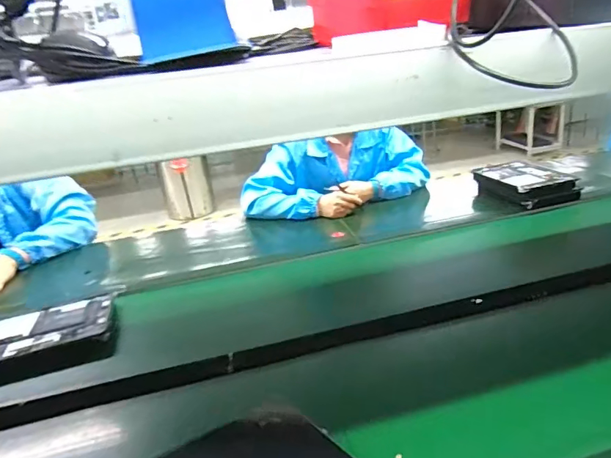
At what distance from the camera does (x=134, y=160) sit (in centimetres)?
28.8

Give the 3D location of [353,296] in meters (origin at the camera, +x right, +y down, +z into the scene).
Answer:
(0.110, 0.153, 1.028)

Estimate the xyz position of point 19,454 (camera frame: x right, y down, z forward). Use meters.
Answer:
(-0.391, 0.311, 0.649)

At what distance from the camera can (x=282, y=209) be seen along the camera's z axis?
1.314m

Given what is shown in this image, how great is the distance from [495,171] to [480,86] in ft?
3.650

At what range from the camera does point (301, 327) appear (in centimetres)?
98.9

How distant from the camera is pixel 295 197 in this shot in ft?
4.236

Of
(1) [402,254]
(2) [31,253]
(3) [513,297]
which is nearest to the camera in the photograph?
(3) [513,297]

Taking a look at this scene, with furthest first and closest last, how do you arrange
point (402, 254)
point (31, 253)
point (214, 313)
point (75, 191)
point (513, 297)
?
point (75, 191)
point (31, 253)
point (402, 254)
point (214, 313)
point (513, 297)

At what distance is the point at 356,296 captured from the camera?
1032 mm

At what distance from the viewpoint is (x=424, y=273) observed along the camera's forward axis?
1084 mm

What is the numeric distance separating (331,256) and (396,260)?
157 millimetres

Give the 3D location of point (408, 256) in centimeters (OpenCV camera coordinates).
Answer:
(24.4, 6.6, 106.9)

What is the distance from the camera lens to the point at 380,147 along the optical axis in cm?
142.8

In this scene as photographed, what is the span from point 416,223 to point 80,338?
98.6 centimetres

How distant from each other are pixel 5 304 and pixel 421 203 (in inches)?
44.93

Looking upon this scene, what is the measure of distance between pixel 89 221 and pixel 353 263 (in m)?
0.816

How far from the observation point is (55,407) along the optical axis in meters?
0.712

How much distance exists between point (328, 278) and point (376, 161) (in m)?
0.555

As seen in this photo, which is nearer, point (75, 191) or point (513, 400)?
point (513, 400)

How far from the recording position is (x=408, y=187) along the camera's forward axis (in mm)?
1365

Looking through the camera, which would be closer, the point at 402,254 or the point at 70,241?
the point at 402,254

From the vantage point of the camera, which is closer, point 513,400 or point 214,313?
point 513,400
